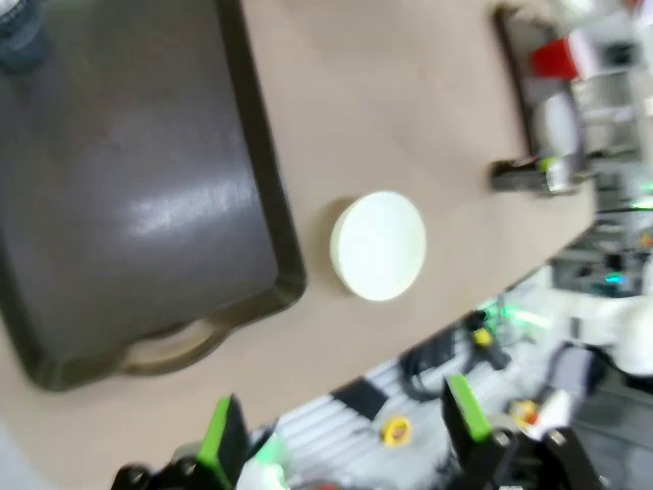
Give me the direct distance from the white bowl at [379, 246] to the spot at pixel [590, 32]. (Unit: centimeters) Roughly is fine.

359 centimeters

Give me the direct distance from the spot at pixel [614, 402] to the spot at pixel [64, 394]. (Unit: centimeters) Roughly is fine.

413 centimeters

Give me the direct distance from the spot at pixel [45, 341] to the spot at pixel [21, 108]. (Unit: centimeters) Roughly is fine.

21 centimeters

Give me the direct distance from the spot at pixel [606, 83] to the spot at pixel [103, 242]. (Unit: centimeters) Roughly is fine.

319 centimeters

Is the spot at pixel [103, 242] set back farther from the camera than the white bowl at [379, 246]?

no

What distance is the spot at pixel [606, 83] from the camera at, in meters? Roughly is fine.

2.04 meters

